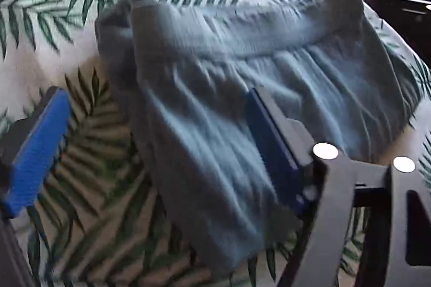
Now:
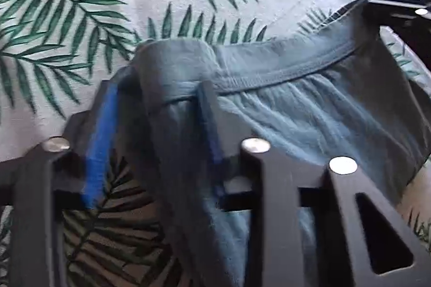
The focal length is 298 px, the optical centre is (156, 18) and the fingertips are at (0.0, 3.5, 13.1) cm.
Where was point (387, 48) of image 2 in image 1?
[369, 22]
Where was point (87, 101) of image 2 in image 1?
[79, 41]
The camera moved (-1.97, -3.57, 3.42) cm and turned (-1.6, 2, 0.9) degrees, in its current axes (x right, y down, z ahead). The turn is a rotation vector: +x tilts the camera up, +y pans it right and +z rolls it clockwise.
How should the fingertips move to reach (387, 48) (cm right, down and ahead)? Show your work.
Match in image 1: (369, 22)
Lens distortion: too large to triangulate
Estimated depth ≈ 17.3 cm
Right of the camera ≈ 17.3 cm
Down from the camera ≈ 2.2 cm
From the fingertips = (right, down, depth) − fingertips = (17.3, 2.2, 17.3) − (0.0, 3.5, 13.1) = (17.3, -1.3, 4.2) cm
Between the fingers? no
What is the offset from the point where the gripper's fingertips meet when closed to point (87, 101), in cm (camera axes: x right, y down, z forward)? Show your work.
Match in image 1: (79, 41)
Lens distortion: small
With the camera's turn undone = (79, 41) rotated by (1.6, -2, -0.9) degrees = (68, 34)
Shift in y = 34 − 101 = -67 px
Pixels from centre = 34 − 18 = 16 px
Depth = (focal length × move down − pixels from centre × move ahead) ÷ shift = (298 × (-3.57) − 16 × 3.42) ÷ (-67) = (-1063.86 − 54.72) ÷ (-67) = -1118.58 ÷ (-67) = 16.7 cm
Right of the camera ≈ -4.0 cm
Down from the camera ≈ 4.8 cm
From the fingertips = (right, down, depth) − fingertips = (-4.0, 4.8, 16.7) − (0.0, 3.5, 13.1) = (-4.0, 1.3, 3.6) cm
Between the fingers? no
